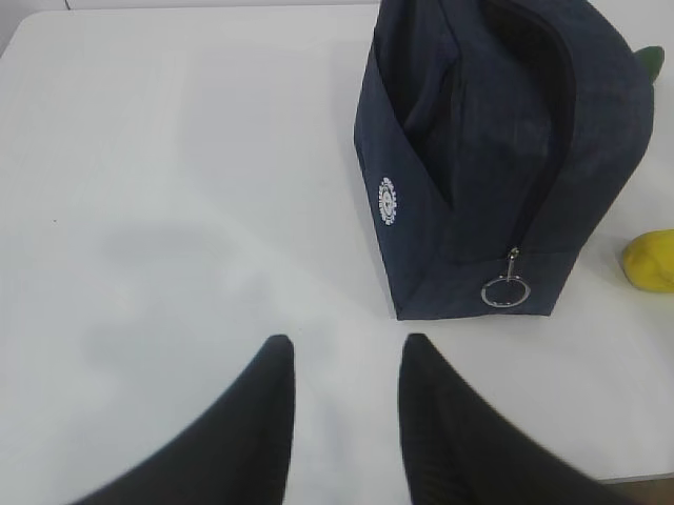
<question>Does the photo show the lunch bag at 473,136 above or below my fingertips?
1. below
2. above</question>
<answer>2</answer>
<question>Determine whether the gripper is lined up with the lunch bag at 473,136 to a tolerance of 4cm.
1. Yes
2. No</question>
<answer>2</answer>
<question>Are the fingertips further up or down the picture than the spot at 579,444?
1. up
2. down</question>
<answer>1</answer>
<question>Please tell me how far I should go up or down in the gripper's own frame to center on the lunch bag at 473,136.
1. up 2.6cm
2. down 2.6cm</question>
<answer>1</answer>
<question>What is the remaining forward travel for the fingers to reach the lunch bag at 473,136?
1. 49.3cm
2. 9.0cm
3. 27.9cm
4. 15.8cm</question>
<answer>4</answer>
